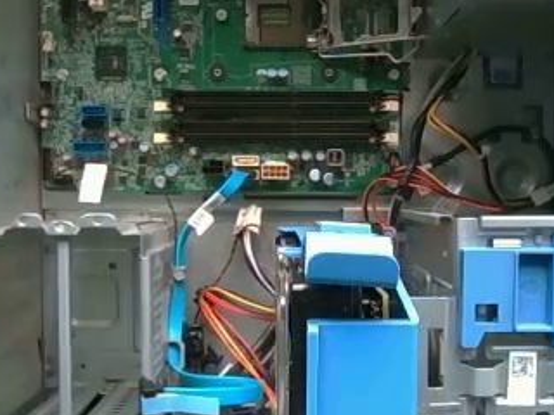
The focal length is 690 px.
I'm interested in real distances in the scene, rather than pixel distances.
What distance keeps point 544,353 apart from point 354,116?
203mm

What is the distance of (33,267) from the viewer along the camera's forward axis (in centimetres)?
46.1

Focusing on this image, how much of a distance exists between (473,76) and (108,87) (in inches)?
9.77

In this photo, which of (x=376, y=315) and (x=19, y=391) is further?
(x=19, y=391)

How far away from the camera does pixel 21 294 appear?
43.7 cm

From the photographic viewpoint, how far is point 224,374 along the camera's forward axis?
1.340 ft

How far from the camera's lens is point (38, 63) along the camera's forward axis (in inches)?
18.30

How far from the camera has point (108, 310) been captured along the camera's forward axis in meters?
0.481

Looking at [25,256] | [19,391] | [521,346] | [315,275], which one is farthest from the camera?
[25,256]

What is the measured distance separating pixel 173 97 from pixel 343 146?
116 mm

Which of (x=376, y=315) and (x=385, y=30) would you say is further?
(x=385, y=30)

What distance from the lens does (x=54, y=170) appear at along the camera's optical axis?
1.520ft

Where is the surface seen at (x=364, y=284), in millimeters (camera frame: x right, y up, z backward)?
(16, -14, -125)

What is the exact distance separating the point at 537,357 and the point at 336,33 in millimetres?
243

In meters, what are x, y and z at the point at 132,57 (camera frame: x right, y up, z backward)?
(-0.097, 0.100, -0.461)

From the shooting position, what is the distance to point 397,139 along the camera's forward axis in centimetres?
44.2

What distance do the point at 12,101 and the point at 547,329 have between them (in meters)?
0.331

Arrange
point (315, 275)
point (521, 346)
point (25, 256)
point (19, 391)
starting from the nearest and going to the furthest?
1. point (315, 275)
2. point (521, 346)
3. point (19, 391)
4. point (25, 256)

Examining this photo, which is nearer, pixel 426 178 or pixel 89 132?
pixel 426 178

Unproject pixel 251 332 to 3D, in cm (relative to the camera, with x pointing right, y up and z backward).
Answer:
(-1.6, -7.9, -43.3)

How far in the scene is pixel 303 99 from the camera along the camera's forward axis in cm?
45.5

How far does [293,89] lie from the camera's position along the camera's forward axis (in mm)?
459

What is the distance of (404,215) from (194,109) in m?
0.153
